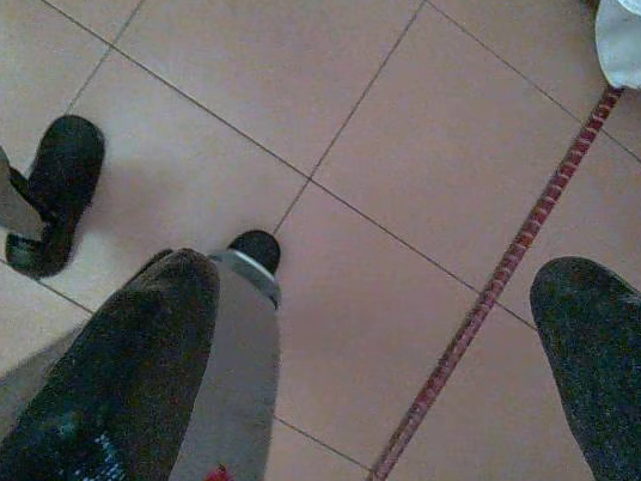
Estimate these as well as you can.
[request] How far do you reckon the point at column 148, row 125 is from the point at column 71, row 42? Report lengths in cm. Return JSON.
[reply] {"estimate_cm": 13.1}
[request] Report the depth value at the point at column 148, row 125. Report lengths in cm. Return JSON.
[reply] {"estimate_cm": 61.3}
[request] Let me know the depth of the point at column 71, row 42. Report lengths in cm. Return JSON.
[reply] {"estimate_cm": 59.5}
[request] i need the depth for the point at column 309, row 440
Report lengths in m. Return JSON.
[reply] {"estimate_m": 0.671}
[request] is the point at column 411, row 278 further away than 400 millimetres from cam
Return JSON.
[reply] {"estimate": true}
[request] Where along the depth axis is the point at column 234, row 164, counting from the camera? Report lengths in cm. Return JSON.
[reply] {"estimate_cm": 63.1}
